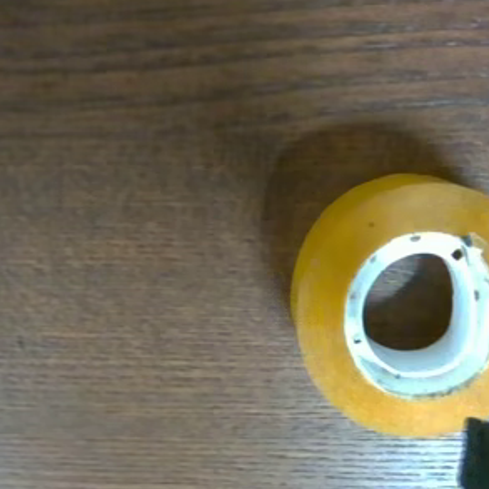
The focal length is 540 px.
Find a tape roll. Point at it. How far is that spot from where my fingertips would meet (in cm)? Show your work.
Where the fingertips would meet: at (207, 449), depth ≈ 9.5 cm
Tape roll: at (411, 393), depth ≈ 12.1 cm
Forward = object depth - fingertip depth = 12.1 - 9.5 = 2.6 cm
Right of the fingertips ≈ 4.6 cm
Down from the fingertips ≈ -0.3 cm
Total distance = sqrt(forward^2 + right^2 + down^2) = sqrt(2.6^2 + 4.6^2 + (-0.3)^2) = 5.3 cm
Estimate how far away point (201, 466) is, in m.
0.15
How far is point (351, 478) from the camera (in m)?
0.15
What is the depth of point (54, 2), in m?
0.12
